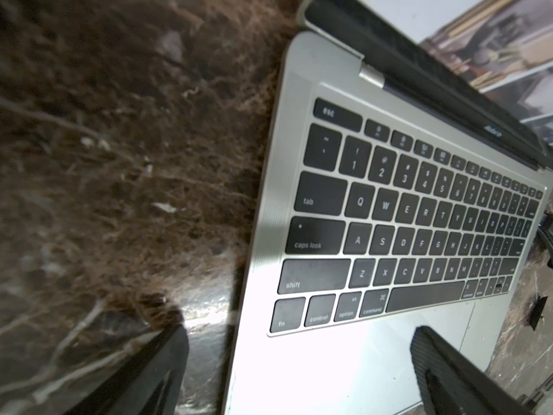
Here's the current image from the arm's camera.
1. Does the ray from the fingers go within 5 cm of the laptop near 407,180?
No.
2. What's the forward offset of the laptop near 407,180 from the fingertips along the tool axis? Reply in plain English.
About 5.9 cm, forward only.
